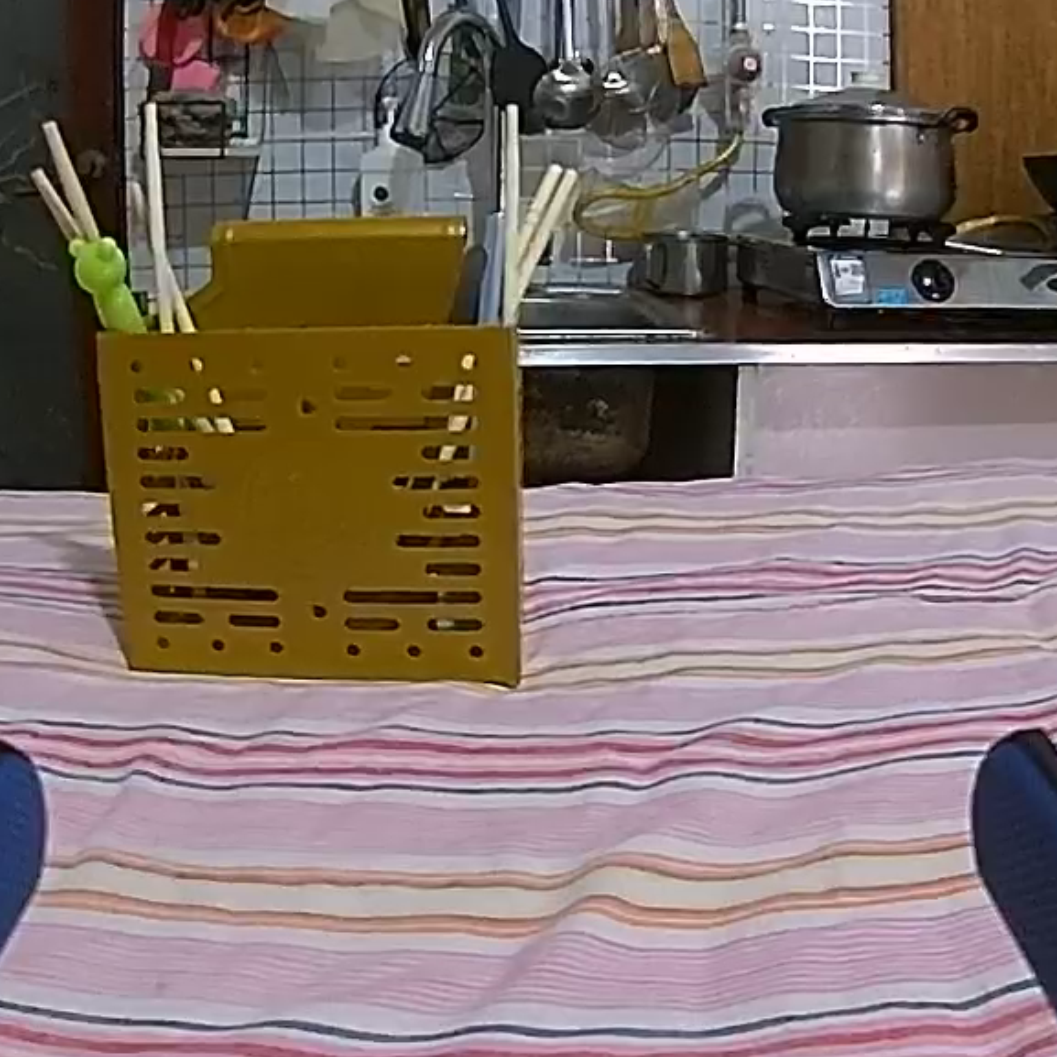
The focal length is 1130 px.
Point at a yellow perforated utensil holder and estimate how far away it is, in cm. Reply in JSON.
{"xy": [310, 491], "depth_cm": 39.7}
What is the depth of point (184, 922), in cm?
25.9
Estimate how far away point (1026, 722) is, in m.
0.341
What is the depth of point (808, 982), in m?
0.232
